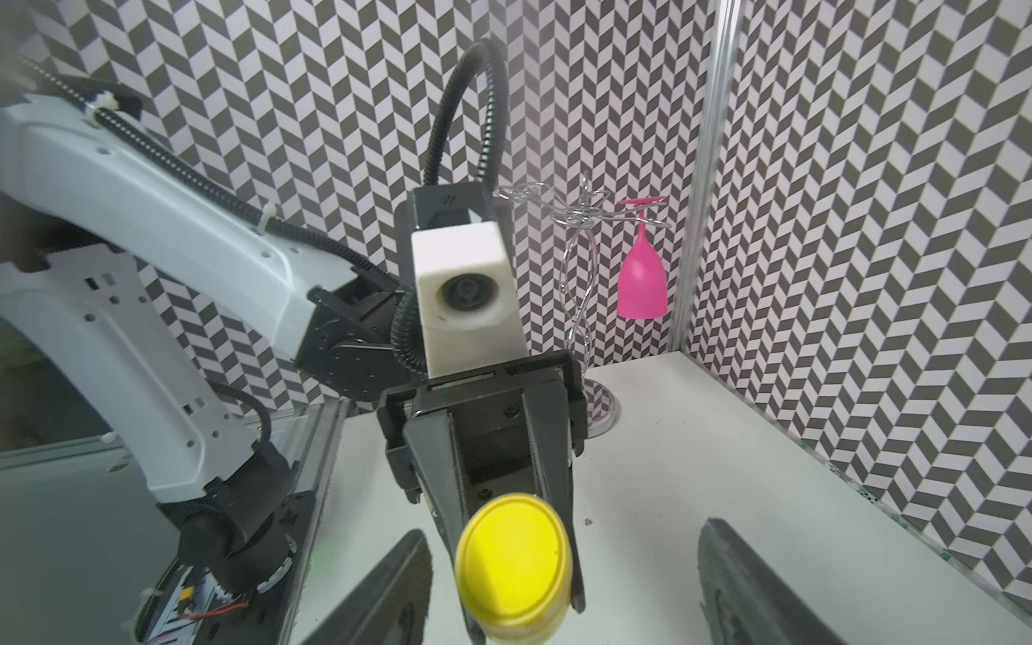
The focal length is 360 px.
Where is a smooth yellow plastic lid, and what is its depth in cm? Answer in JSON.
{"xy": [514, 556], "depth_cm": 10.2}
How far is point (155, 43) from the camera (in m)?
0.434
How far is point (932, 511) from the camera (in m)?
0.429
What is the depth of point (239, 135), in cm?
49.4
